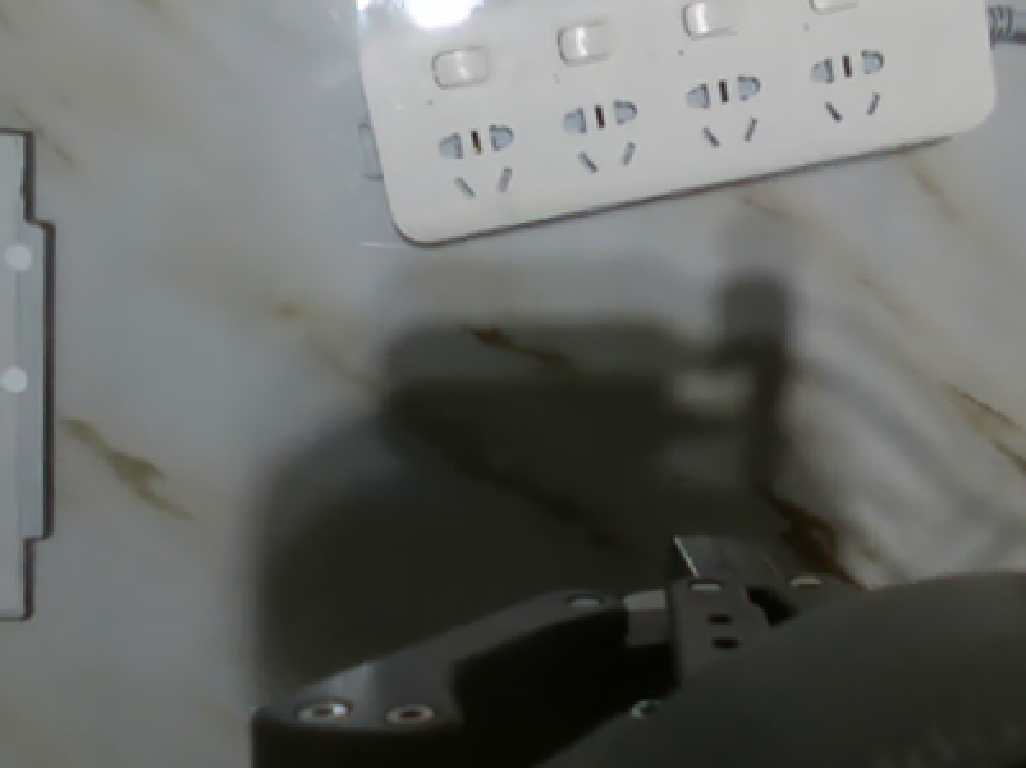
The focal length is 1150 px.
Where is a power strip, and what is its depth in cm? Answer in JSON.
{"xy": [781, 60], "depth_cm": 38.4}
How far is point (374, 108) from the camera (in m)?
0.378
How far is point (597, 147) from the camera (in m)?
0.385
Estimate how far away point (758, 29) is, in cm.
38.2
